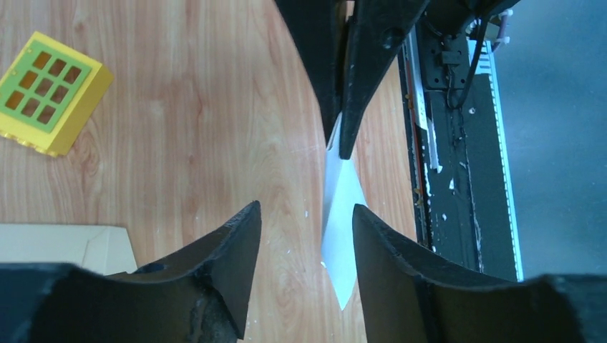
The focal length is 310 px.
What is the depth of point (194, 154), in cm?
33.8
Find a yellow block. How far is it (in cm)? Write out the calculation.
Pixel: (50, 93)
Edges: (18, 141), (74, 51)
Size in pixels = sqrt((74 - 18)**2 + (141 - 51)**2) = 106 px
True size ~ 9.8 cm
Distance = focal length * true size / size in pixels = 310 * 9.8 / 106 = 28.7 cm
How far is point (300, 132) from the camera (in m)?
0.366
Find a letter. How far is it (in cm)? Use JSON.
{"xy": [342, 207], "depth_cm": 17.7}
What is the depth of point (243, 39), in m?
0.363
